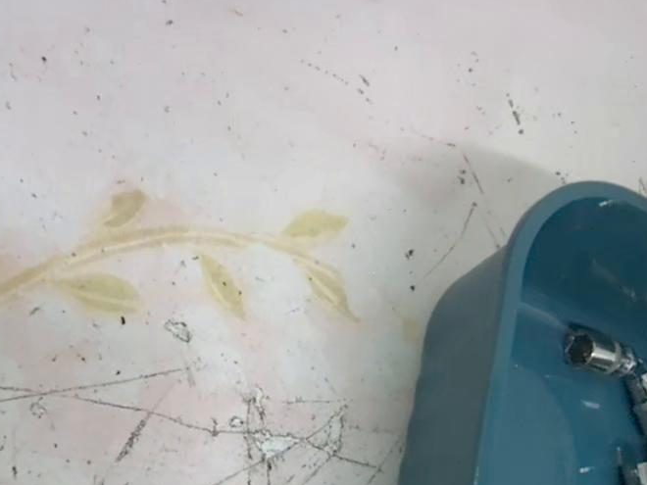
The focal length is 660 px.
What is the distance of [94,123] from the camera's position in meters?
0.239

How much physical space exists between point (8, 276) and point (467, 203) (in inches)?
7.63

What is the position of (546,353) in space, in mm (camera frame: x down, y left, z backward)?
(46, -94, -293)

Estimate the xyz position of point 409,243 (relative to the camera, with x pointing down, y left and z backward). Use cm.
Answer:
(0.2, -3.4, -28.4)

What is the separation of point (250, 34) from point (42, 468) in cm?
18.0

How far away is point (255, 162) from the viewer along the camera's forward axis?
264 millimetres

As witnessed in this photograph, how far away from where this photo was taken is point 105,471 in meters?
0.197

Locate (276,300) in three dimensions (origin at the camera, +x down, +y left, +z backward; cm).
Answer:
(2.1, 1.9, -24.7)

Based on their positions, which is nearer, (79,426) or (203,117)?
(79,426)

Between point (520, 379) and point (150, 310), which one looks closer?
point (150, 310)

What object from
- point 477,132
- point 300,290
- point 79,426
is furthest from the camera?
point 477,132

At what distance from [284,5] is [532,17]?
140 millimetres

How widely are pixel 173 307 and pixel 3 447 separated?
2.80 inches

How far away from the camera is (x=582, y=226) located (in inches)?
9.91

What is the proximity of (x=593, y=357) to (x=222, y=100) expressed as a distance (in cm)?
18.1

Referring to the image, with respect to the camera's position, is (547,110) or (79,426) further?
(547,110)

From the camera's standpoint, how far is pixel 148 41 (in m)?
0.261

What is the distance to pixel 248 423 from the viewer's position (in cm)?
22.4

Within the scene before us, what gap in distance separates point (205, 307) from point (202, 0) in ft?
0.393

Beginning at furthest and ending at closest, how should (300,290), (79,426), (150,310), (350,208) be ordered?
(350,208)
(300,290)
(150,310)
(79,426)

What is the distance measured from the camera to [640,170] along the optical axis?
368 mm

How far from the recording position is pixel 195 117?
0.850 ft

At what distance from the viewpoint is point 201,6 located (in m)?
0.278
